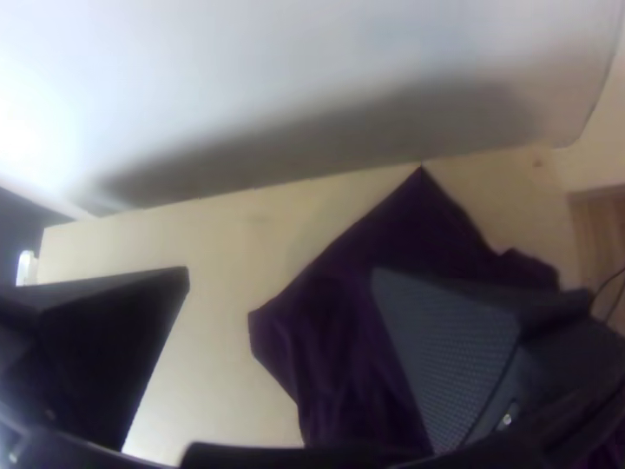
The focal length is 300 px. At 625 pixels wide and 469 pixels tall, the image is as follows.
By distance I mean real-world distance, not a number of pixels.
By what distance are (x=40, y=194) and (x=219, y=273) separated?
57.54 inches

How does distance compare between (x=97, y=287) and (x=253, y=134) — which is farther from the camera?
(x=253, y=134)

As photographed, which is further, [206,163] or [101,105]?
[206,163]

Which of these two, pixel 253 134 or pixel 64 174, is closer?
pixel 253 134

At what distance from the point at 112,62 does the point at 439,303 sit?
516 mm

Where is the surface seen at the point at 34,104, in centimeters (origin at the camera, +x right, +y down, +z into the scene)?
(-62.1, -27.2, 39.7)

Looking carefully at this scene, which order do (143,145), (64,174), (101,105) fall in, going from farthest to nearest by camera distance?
1. (64,174)
2. (143,145)
3. (101,105)

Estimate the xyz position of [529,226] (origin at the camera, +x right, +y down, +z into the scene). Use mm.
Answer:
(186, 0, 205)

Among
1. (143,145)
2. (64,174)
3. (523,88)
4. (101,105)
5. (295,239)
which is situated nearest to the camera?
(295,239)

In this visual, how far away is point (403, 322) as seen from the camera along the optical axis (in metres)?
0.089

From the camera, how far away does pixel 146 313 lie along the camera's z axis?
3.14 inches

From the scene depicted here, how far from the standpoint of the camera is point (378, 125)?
0.497 meters

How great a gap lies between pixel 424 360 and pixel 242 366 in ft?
0.829

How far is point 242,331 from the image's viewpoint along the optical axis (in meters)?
0.295

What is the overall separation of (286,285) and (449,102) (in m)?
0.390

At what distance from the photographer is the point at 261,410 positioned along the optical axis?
0.260 metres

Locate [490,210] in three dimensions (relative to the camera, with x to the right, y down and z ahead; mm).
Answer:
(154, -16, 225)

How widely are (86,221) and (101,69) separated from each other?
1.147 ft

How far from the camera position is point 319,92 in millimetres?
424

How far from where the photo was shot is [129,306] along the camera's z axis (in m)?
0.071

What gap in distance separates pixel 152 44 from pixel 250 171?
401mm

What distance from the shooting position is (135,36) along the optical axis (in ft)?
0.957

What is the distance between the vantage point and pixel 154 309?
0.086m
